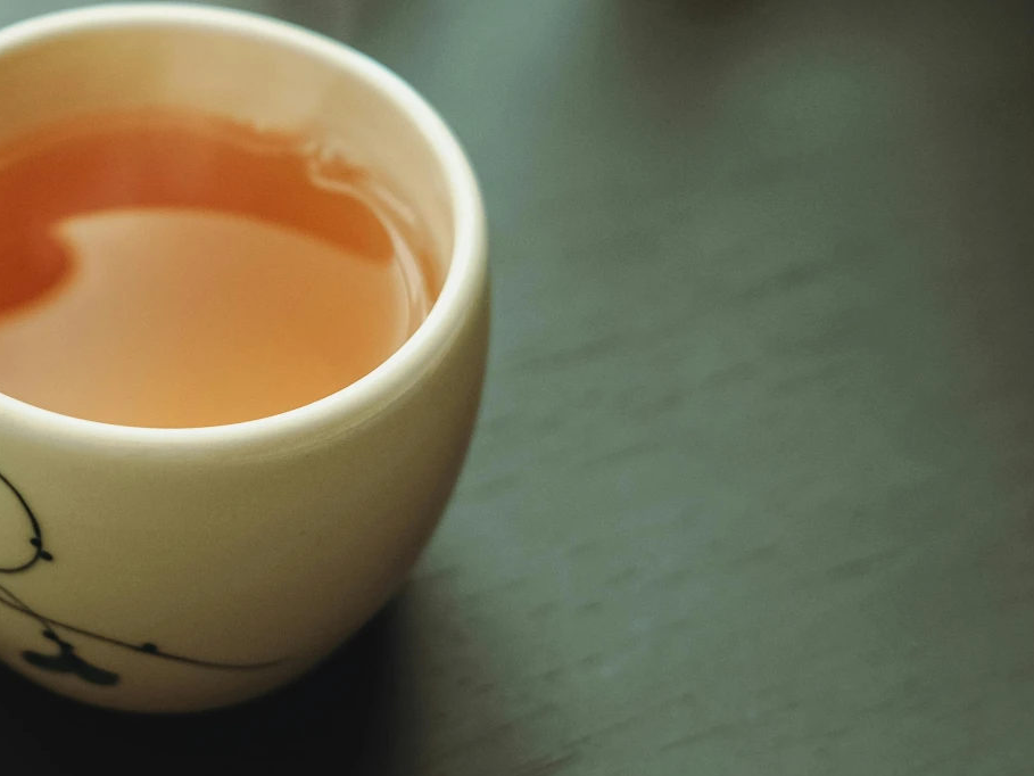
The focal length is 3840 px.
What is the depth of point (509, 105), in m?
0.547
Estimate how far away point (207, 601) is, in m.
0.427
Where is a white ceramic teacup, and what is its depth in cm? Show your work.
Pixel: (159, 500)
Opposite edges: (149, 7), (171, 709)
Size in the image = sqrt((171 - 149)**2 + (709 - 7)**2) = 702 px
True size ~ 7.9 cm
Depth = focal length * true size / size in the image = 3840 * 7.9 / 702 = 43.2 cm
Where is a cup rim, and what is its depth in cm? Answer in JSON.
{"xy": [251, 429], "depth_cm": 41.6}
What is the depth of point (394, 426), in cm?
42.4
